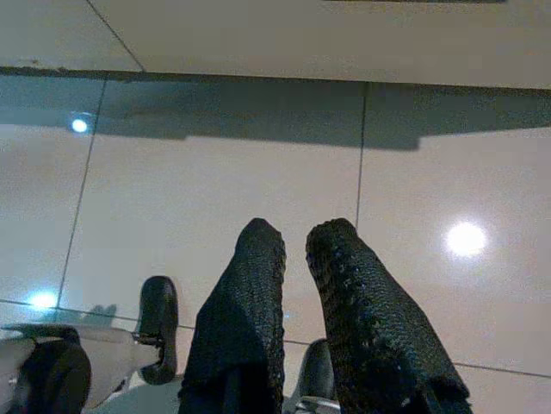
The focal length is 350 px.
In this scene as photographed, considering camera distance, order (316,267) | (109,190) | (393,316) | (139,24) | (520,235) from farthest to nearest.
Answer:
(109,190), (520,235), (139,24), (316,267), (393,316)

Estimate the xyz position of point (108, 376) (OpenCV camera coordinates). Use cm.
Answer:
(-18.1, 18.8, 38.0)

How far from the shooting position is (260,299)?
0.064m

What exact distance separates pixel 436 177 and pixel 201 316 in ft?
2.164

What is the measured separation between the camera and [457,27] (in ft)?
1.466

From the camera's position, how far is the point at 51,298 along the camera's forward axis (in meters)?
0.684

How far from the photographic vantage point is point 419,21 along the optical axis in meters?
0.443

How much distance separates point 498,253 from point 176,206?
1.975ft

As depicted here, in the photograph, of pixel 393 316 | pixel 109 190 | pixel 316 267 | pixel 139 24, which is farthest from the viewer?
pixel 109 190

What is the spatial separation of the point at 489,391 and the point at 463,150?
0.417m

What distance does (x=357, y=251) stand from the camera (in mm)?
78

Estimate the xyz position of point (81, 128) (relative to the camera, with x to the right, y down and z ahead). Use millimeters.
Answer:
(-413, -168, 745)

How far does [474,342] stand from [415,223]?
22.3 centimetres

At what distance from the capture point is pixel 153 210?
0.688 metres

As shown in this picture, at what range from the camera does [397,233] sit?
2.066 feet

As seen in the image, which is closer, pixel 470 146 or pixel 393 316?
pixel 393 316

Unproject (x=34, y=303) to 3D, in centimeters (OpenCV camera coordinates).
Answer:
(-47.4, 19.4, 68.8)

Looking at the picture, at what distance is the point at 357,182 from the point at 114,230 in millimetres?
487

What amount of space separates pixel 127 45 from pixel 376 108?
46.5 centimetres

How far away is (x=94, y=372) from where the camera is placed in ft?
1.144

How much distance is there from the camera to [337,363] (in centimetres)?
7.2

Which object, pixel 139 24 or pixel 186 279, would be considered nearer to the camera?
pixel 139 24

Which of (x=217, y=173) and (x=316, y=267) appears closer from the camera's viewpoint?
(x=316, y=267)
